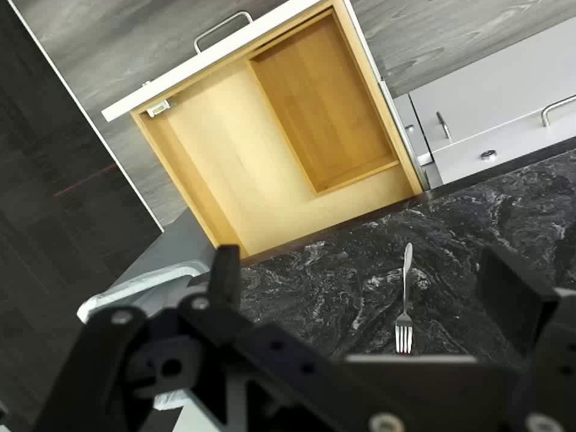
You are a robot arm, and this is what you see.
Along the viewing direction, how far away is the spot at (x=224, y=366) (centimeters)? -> Approx. 10 cm
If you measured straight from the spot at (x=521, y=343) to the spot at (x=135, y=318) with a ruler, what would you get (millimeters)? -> Approx. 110 mm
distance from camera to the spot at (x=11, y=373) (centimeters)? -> Approx. 235 cm
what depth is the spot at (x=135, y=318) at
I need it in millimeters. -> Approx. 107 mm
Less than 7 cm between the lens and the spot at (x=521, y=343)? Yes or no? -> No
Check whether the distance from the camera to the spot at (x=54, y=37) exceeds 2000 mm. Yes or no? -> No
